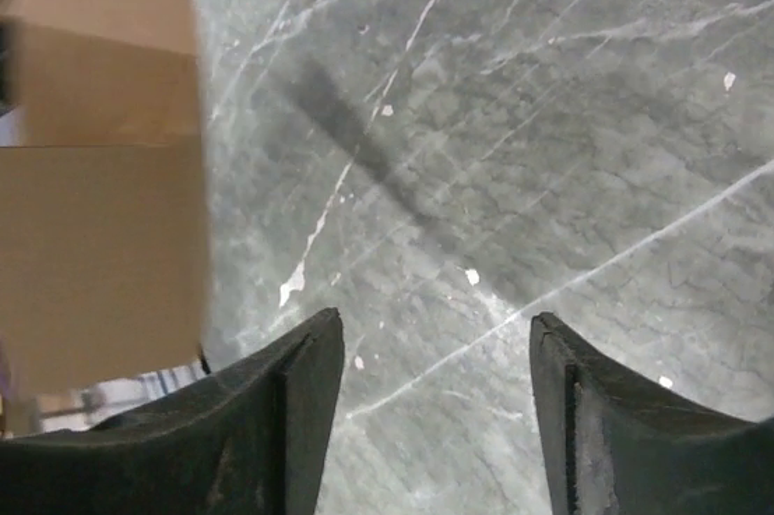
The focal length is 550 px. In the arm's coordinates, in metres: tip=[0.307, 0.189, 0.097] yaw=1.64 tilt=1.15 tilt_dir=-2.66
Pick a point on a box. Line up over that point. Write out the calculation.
Box: at (104, 210)
Spot straight below the gripper: (599, 316)
Offset right in the image ≈ -0.088 m
Offset up in the image ≈ 0.032 m
Image right, in the arm's axes = (cos(yaw), sin(yaw)) = (cos(1.64), sin(1.64)) = (-0.069, 0.998)
Image up, in the arm's axes = (-sin(yaw), cos(yaw)) = (-0.998, -0.069)
Move = offset right * image right + offset up * image up = -0.088 * (-0.069, 0.998) + 0.032 * (-0.998, -0.069) = (-0.026, -0.090) m
Target = tip + move = (0.307, 0.189) + (-0.026, -0.090) = (0.281, 0.099) m
Length of the move = sqrt((-0.026)^2 + (-0.090)^2) = 0.094 m
Lined up before moving (within 0.02 m)? 0.094 >= 0.02, so no
